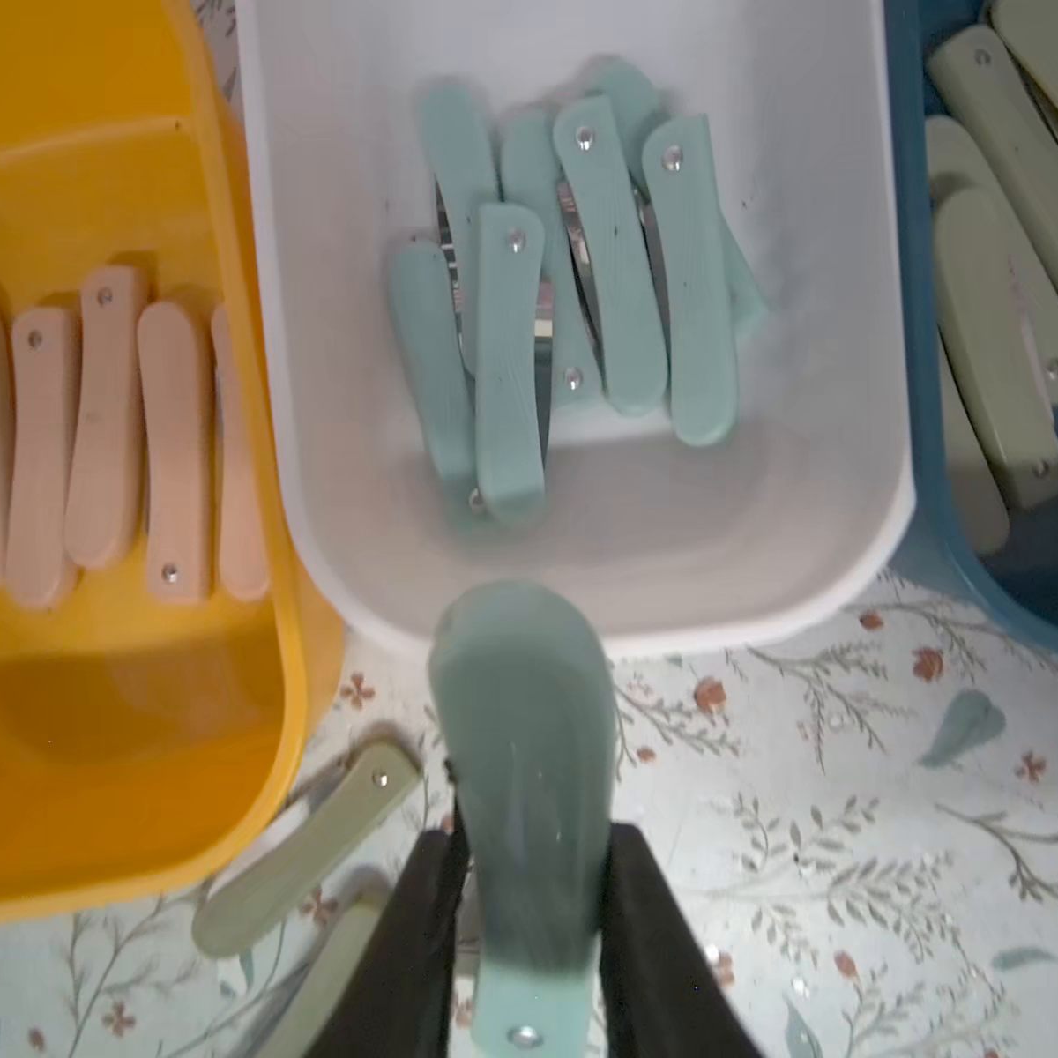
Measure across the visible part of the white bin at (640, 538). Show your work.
Real size ≈ 16.0 cm
Edges: (266, 338), (899, 298)
Size in the image = sqrt((899 - 266)^2 + (338 - 298)^2) = 634 px
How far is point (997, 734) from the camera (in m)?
0.203
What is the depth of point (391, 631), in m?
0.156
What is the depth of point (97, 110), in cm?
21.1
